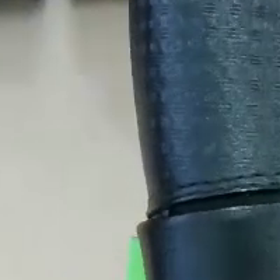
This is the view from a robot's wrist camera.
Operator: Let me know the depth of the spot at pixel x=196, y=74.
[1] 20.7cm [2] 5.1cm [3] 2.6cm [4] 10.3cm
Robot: 4
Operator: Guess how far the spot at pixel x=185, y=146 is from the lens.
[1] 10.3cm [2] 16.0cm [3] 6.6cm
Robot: 1
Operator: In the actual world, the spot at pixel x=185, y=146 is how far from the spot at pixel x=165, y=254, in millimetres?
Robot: 22mm
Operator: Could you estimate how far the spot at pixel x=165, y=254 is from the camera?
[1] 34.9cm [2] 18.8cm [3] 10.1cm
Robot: 3
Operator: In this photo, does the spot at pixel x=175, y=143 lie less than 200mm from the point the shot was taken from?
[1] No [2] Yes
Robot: 2
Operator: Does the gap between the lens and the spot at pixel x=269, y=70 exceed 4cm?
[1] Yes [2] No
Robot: 1
